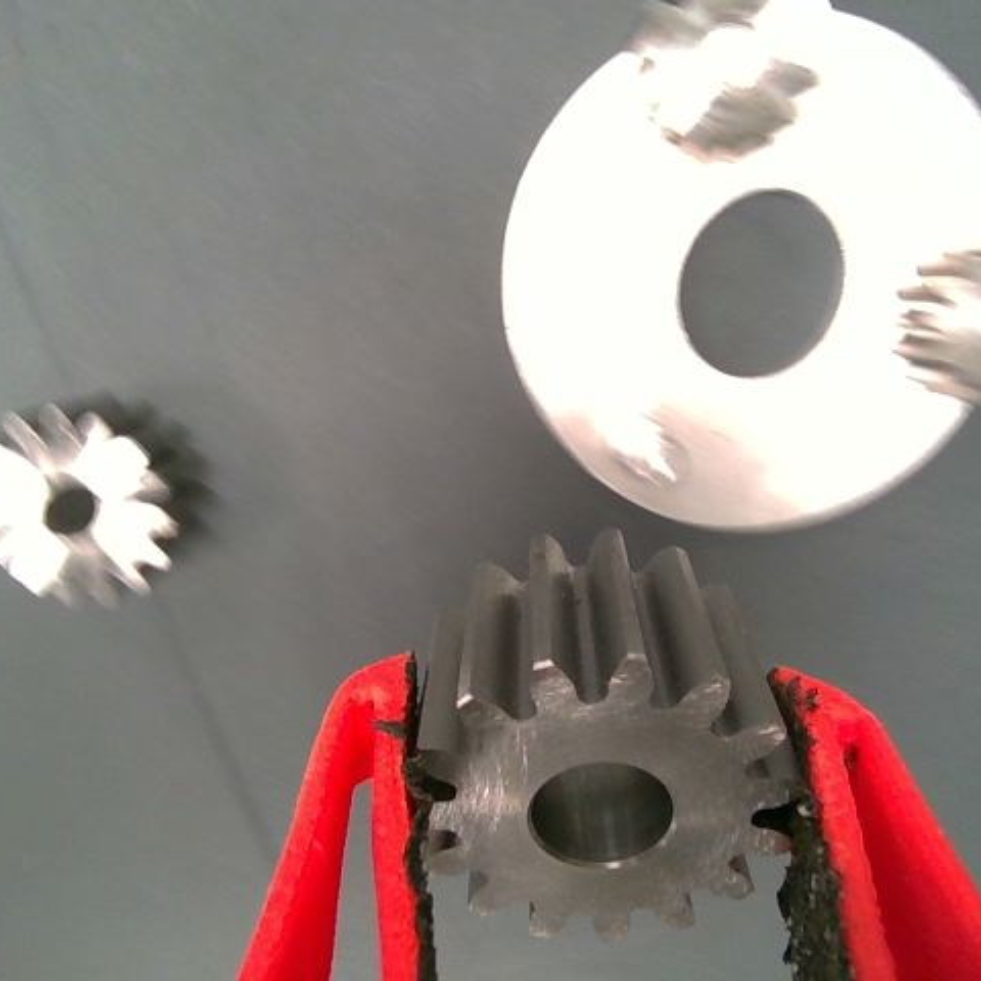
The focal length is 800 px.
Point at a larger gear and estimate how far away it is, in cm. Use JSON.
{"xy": [603, 724], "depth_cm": 7.6}
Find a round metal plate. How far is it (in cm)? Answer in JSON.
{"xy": [890, 148], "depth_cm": 21.1}
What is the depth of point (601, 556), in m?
0.089
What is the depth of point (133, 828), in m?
0.263
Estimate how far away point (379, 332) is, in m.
0.225
